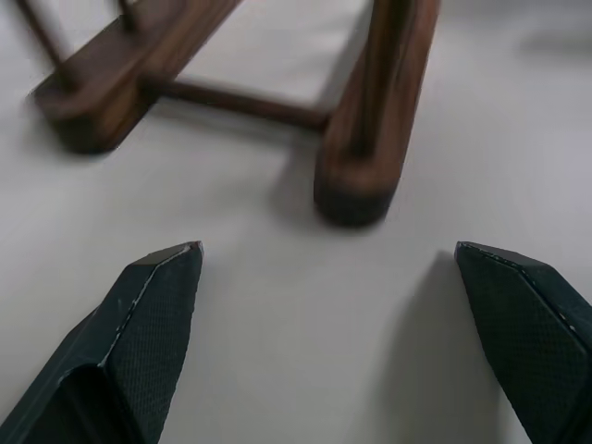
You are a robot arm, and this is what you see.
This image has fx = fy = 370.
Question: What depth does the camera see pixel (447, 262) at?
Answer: 10.1 cm

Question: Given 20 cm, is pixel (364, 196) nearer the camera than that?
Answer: yes

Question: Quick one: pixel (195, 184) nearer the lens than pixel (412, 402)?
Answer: no

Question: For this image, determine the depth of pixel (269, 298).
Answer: 9.4 cm

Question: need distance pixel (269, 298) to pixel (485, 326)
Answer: 5.2 cm

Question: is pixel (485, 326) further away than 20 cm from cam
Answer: no

